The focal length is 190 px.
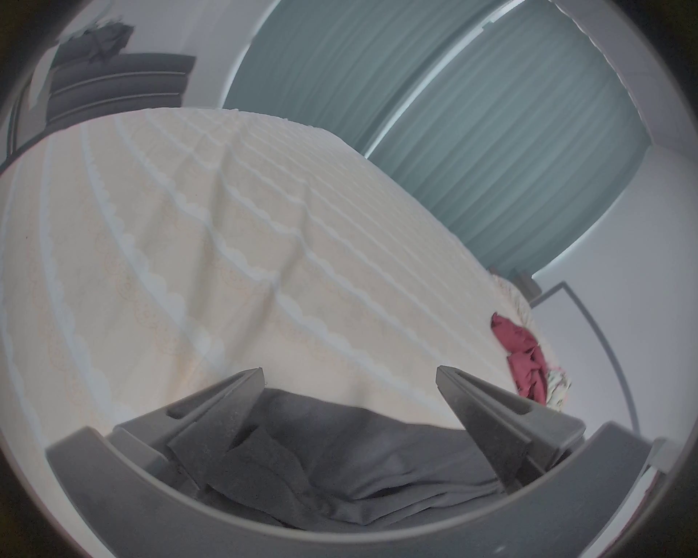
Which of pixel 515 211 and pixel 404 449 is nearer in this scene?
pixel 404 449

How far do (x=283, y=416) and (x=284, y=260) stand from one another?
14.6 cm

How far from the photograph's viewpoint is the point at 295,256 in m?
0.210

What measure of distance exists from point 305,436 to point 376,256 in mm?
272

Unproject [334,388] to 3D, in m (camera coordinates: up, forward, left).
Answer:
(-0.091, 0.144, 0.011)

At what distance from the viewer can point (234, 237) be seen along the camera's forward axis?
0.176 meters

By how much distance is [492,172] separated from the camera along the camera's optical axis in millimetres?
1065

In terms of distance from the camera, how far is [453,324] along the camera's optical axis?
0.338 meters

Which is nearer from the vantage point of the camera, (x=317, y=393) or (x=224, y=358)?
(x=224, y=358)

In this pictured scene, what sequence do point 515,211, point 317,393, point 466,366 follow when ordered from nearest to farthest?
point 317,393 → point 466,366 → point 515,211

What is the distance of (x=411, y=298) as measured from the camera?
0.989 feet

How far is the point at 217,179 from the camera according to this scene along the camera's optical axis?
199mm

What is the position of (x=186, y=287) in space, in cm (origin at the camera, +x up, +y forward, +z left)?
(-0.6, 11.7, 12.4)

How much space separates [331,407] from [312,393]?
19mm

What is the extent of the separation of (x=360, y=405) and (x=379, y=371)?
4.4cm

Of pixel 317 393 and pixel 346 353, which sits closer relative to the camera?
pixel 317 393

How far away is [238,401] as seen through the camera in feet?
0.221

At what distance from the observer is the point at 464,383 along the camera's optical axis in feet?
0.219

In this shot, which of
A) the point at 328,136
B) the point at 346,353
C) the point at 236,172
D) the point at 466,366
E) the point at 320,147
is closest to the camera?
the point at 346,353

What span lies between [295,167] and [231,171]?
16.1 cm

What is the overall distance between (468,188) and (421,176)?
37.0 cm

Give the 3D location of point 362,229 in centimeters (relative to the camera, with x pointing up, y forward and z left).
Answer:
(9.6, 35.4, -2.9)

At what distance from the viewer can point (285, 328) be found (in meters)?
0.153
